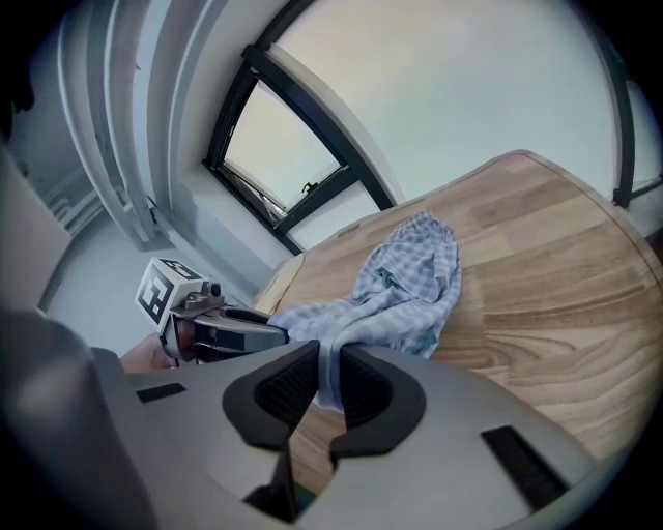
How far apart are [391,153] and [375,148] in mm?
84

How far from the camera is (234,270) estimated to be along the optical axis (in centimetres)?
167.6

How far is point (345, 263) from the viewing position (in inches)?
19.00

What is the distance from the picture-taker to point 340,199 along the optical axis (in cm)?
95.4

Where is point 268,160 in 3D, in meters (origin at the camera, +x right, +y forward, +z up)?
(-0.447, 1.017, 0.756)

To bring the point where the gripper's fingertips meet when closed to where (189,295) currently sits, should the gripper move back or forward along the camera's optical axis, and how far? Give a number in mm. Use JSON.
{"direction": "forward", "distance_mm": 42}

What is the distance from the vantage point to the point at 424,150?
0.60 metres

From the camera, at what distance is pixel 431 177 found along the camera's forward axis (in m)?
0.68

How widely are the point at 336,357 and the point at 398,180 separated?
3.043 ft

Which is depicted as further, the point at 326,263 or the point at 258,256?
the point at 258,256

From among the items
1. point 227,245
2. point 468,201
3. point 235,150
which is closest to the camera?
point 468,201

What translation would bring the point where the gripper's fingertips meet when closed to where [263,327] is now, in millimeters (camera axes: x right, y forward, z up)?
(-64, 50, -19)

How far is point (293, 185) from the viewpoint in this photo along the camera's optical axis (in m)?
1.15

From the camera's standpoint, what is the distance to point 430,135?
53.8cm

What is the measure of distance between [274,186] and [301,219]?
41.2 centimetres

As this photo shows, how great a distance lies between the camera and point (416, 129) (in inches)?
21.53

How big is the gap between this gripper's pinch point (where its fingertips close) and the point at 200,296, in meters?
0.16

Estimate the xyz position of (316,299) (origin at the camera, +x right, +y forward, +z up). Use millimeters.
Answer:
(-35, 452, -112)

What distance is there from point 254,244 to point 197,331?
3.850 feet

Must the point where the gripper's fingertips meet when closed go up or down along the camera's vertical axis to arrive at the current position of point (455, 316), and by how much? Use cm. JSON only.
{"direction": "down", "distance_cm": 2.3}

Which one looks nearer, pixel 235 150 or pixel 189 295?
pixel 189 295

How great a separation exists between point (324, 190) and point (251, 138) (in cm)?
69.5

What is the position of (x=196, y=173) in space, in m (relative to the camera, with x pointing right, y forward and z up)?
(-1.068, 0.942, 0.714)

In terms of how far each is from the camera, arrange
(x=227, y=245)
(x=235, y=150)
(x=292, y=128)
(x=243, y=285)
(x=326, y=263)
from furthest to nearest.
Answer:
(x=243, y=285) > (x=227, y=245) > (x=235, y=150) > (x=292, y=128) > (x=326, y=263)

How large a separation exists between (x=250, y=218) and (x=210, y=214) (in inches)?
12.52

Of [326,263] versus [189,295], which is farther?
[326,263]

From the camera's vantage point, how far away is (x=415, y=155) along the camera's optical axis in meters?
0.64
